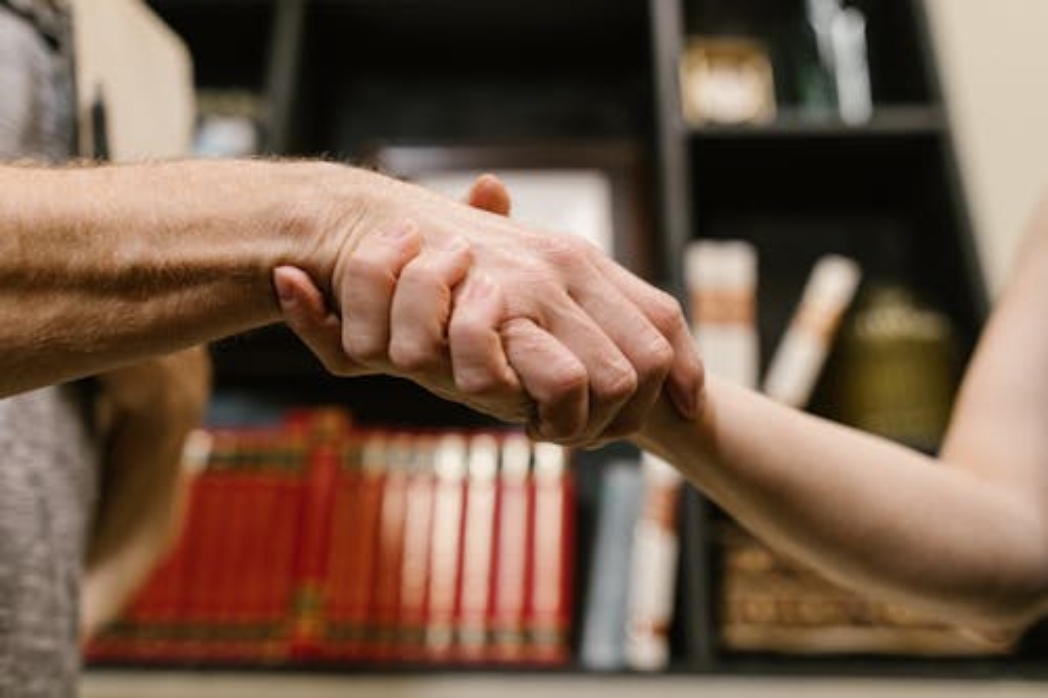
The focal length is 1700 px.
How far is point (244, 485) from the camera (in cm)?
178.1
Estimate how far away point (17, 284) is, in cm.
107.6
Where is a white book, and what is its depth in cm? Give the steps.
Location: (652, 566)
Edges: (646, 669), (661, 460)
Apparent span = √((661 − 646)² + (669 − 460)²) = 210 px
True span ≈ 21.5 cm
Depth = focal length × true span / apparent span = 1700 × 21.5 / 210 = 174.0 cm
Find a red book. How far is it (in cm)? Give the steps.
Location: (512, 552)
Edges: (506, 661), (516, 434)
Apparent span = √((516 − 506)² + (661 − 434)²) = 227 px
True span ≈ 23.1 cm
Depth = focal length × true span / apparent span = 1700 × 23.1 / 227 = 173.0 cm
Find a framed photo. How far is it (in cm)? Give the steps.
Location: (546, 187)
Edges: (376, 149), (648, 216)
Apparent span = √((648 − 376)² + (216 − 149)²) = 280 px
True span ≈ 34.2 cm
Depth = focal length × true span / apparent span = 1700 × 34.2 / 280 = 207.6 cm
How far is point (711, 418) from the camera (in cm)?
124.9
